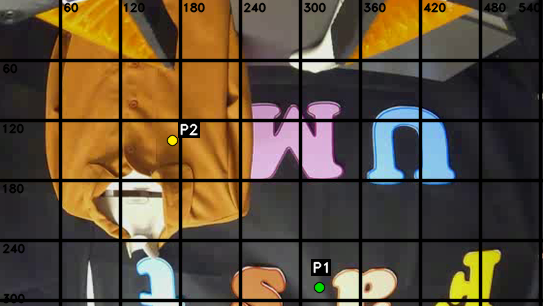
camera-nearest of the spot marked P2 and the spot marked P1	spot marked P2
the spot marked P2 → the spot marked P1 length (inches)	31.2
